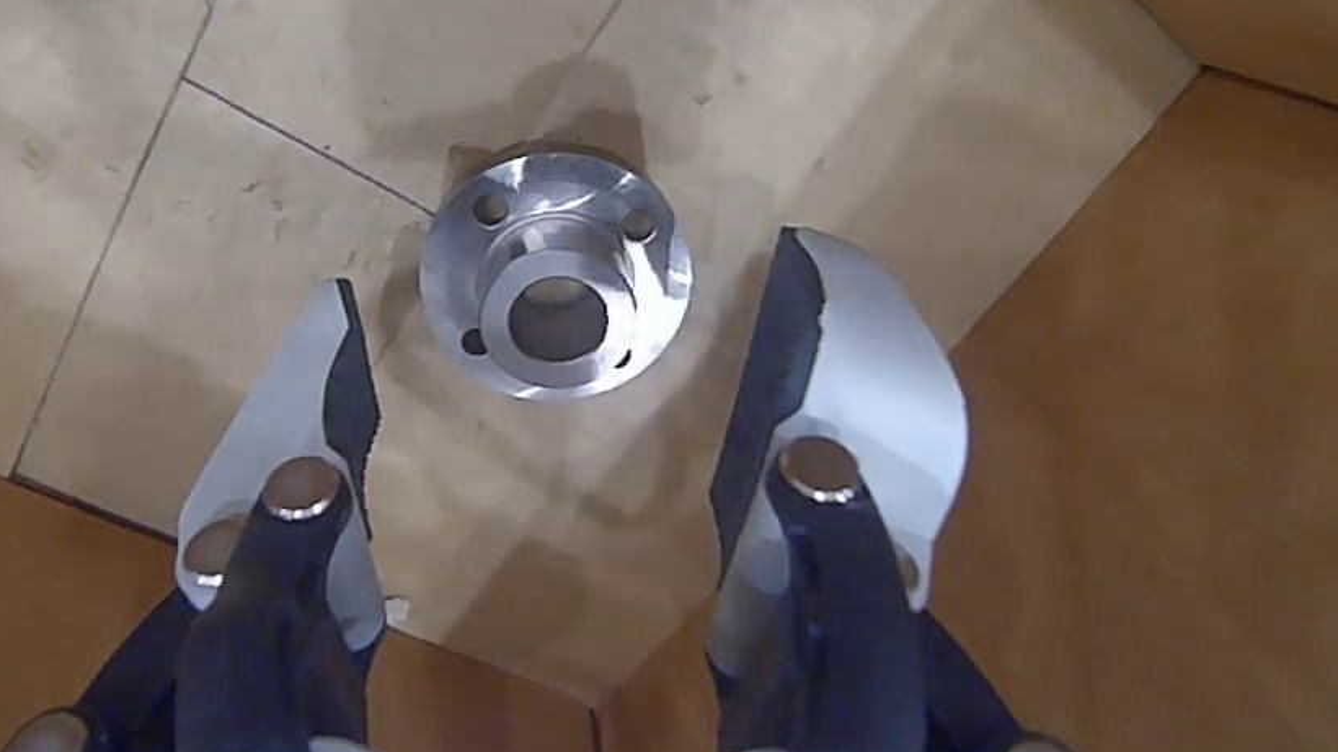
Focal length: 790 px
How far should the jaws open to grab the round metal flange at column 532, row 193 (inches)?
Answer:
2.1
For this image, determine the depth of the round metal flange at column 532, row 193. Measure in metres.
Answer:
0.149
